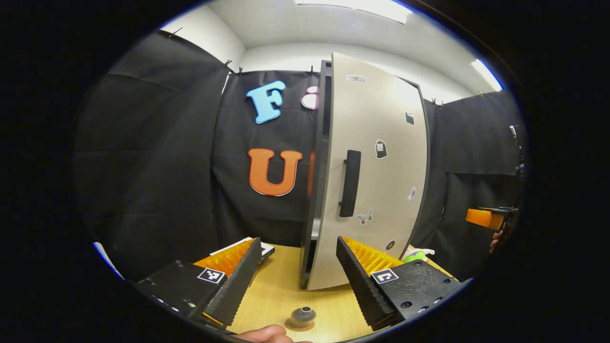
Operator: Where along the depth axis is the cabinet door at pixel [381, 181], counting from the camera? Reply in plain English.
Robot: Measured from the camera, the cabinet door at pixel [381, 181] is 335 mm away.
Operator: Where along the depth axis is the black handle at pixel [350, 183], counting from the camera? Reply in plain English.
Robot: Measured from the camera, the black handle at pixel [350, 183] is 315 mm away.
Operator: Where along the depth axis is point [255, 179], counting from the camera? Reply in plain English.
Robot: Measured from the camera, point [255, 179] is 834 mm away.
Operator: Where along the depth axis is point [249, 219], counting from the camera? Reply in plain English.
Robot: Measured from the camera, point [249, 219] is 825 mm away.
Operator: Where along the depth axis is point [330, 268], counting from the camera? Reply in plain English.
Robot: Measured from the camera, point [330, 268] is 334 mm away.
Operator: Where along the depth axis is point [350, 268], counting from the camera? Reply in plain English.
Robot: Measured from the camera, point [350, 268] is 98 mm away.
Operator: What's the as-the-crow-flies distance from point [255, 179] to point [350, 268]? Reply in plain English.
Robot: The distance separating point [255, 179] and point [350, 268] is roughly 800 mm.
